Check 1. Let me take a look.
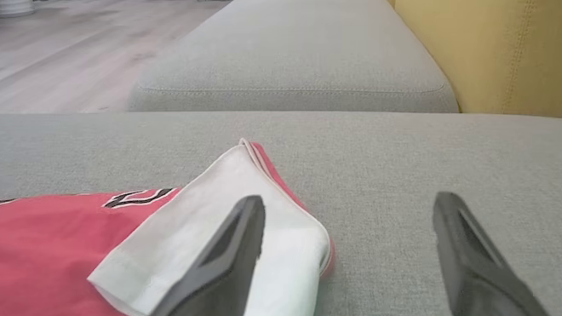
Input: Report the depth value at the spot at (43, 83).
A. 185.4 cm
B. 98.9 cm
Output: A.
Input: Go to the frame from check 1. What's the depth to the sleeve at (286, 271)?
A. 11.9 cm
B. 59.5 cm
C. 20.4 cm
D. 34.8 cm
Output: C.
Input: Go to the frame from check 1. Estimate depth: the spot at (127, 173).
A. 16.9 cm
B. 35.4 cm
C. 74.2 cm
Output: B.
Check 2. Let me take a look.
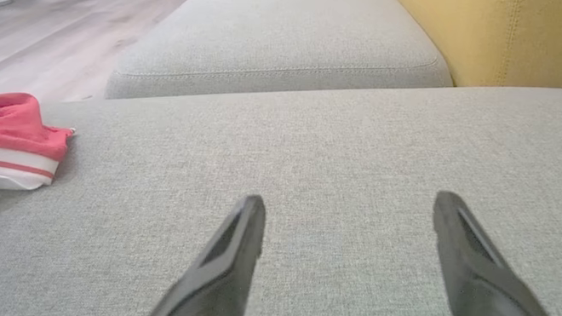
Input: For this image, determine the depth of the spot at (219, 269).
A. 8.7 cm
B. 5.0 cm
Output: A.
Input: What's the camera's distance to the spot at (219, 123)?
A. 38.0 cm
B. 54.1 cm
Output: A.
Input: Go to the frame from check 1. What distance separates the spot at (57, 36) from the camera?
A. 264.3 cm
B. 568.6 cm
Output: A.
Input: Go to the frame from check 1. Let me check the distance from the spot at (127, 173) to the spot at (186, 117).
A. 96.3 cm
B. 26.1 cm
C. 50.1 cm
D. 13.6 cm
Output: D.
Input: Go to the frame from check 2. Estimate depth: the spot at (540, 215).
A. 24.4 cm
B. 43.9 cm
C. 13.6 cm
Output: A.
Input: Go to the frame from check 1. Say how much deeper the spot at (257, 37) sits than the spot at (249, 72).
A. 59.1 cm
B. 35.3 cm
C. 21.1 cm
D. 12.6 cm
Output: D.
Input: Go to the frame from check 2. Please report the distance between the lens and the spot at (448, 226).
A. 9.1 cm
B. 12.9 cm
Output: A.
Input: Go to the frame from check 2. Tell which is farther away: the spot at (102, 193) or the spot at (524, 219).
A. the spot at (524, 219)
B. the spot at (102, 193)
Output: B.
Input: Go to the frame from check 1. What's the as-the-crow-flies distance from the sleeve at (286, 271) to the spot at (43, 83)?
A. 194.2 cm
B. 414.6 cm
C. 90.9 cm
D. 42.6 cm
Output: A.
